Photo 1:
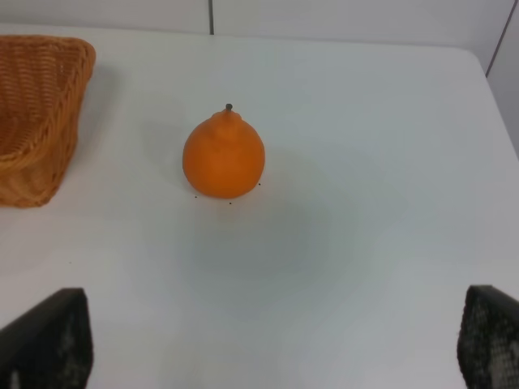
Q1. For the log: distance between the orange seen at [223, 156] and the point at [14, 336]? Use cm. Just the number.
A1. 36.8

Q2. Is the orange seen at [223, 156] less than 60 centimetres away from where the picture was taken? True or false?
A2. true

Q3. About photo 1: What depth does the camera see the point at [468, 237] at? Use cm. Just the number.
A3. 47.4

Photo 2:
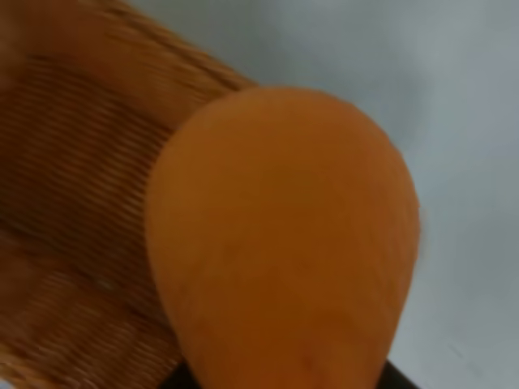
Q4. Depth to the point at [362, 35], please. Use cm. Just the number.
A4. 34.4

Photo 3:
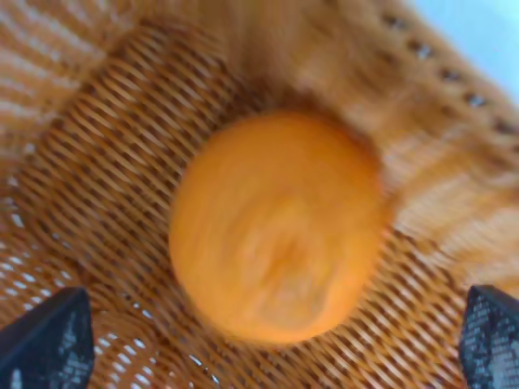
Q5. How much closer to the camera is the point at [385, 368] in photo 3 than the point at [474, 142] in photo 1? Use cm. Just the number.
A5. 33.5

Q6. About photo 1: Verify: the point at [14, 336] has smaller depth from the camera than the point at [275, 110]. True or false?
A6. true

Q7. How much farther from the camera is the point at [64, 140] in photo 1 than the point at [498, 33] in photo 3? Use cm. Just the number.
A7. 25.6

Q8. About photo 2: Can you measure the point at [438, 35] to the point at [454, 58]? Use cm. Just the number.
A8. 2.0

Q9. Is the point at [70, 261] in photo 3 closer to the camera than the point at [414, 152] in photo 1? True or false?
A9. true

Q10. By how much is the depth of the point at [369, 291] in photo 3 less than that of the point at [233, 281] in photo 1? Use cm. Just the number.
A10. 21.1

